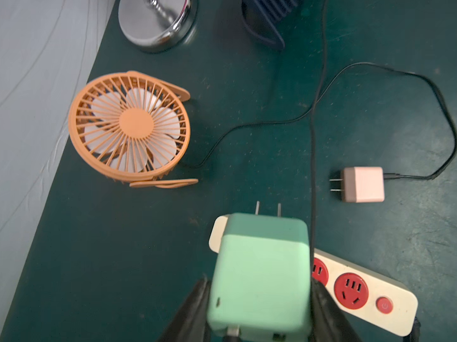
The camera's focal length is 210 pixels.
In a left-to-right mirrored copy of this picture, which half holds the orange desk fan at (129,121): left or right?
right
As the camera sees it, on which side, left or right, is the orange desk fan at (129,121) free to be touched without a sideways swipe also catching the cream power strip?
left
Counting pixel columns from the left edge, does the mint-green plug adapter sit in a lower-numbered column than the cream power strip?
yes
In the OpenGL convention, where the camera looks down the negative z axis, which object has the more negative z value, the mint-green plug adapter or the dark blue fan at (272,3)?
the dark blue fan
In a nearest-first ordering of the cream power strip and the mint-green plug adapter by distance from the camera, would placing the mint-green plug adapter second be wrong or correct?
wrong
